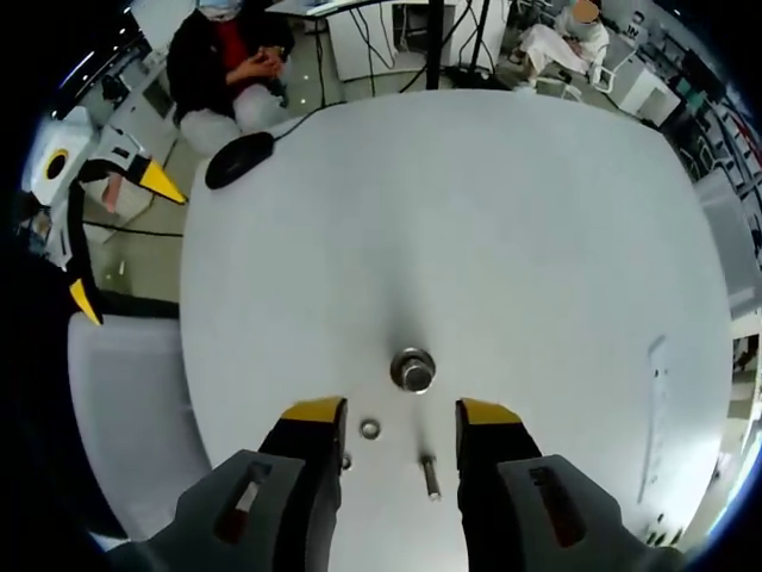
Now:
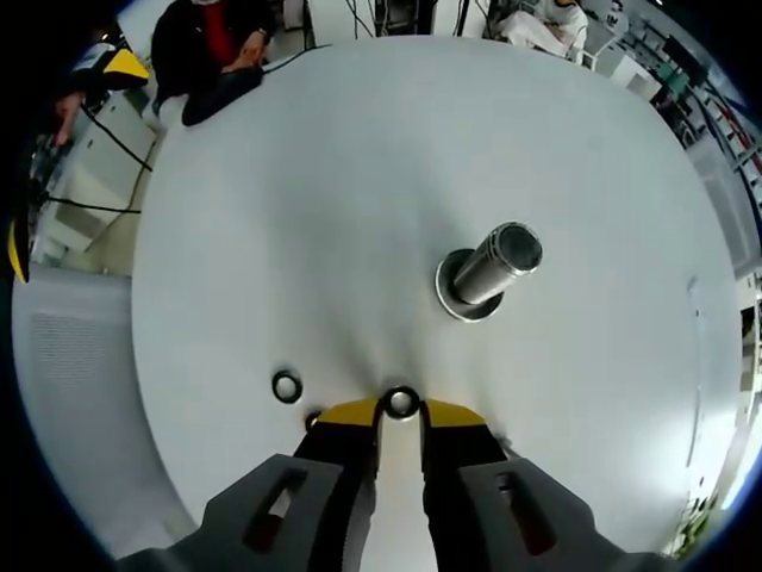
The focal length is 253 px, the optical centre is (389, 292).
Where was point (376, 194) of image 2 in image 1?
[362, 293]
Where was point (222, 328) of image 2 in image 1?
[260, 373]
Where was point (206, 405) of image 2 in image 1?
[248, 420]
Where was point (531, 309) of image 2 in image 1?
[462, 380]
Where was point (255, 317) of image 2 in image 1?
[283, 370]
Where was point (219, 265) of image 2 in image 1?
[256, 331]
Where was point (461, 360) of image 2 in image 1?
[407, 409]
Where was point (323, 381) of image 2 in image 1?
hidden
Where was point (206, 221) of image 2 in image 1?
[242, 294]
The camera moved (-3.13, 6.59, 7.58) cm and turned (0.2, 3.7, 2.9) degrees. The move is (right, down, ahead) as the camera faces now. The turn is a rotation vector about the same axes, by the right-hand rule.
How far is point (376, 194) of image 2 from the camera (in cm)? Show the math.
Same point in image 1: (362, 293)
Lens distortion: small
Without the rotation = (362, 293) rotated by (-0.2, -3.7, -2.9) degrees = (345, 296)
Parallax in y = 296 - 194 = 102 px
Pixels from centre = 296 - 292 = 4 px
Depth = (focal length * move down - pixels from centre * move ahead) / parallax = (253 * 6.59 - 4 * 7.58) / 102 = (1667.27 - 30.32) / 102 = 1636.95 / 102 = 16.0 cm
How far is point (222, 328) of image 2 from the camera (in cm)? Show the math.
Same point in image 1: (260, 373)
Lens distortion: too large to triangulate
Depth: about 13.4 cm
